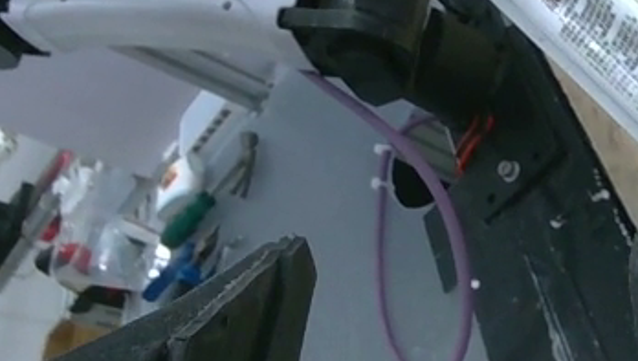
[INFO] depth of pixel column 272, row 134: 790 mm
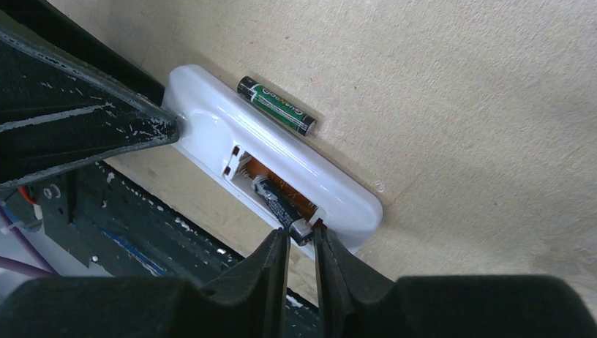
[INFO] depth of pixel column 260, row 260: 97 mm
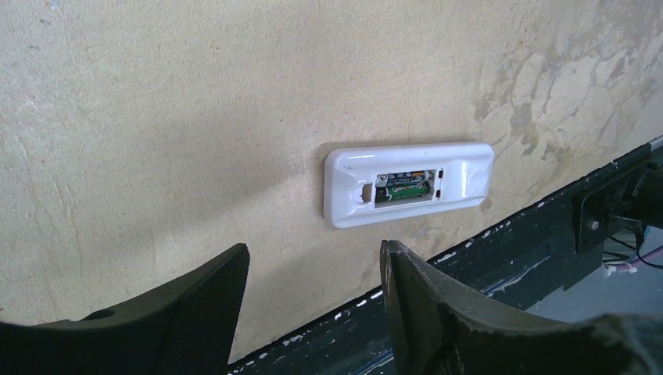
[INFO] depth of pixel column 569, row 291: 374 mm
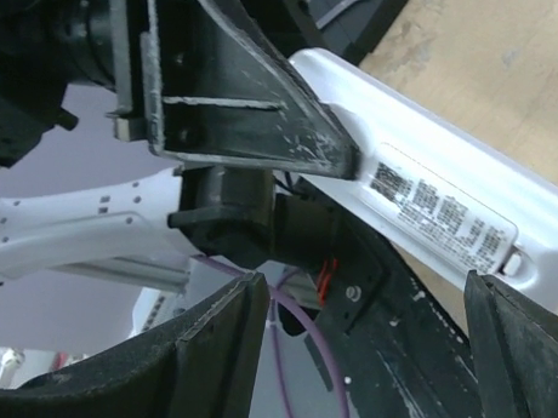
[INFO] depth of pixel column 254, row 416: 556 mm
